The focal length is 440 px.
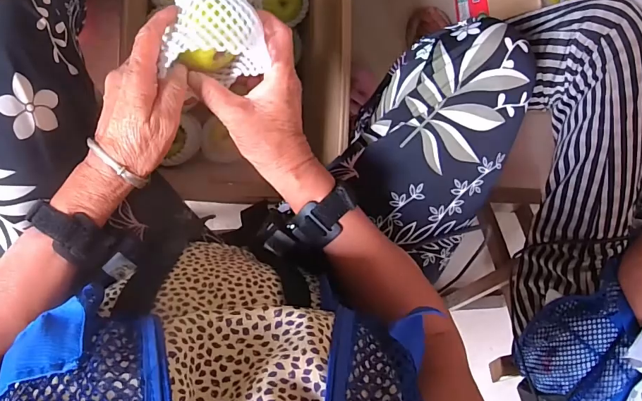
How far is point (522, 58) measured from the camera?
356 mm

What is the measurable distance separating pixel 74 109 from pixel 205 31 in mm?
121

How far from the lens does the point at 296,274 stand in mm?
383

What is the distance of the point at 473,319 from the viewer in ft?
3.80

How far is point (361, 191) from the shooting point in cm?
40.2

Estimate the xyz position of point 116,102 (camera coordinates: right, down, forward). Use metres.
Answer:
(-0.143, -0.068, 0.274)

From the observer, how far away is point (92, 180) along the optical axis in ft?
0.91

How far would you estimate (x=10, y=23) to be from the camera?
0.22 m

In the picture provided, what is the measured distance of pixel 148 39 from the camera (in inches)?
10.95

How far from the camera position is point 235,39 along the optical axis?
0.29 metres

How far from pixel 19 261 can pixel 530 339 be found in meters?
0.62

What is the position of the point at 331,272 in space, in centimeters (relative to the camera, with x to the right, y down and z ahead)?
(1.0, 6.3, 37.5)

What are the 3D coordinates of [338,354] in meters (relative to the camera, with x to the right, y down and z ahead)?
(0.014, 0.090, 0.244)

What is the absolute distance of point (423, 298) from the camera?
1.189ft
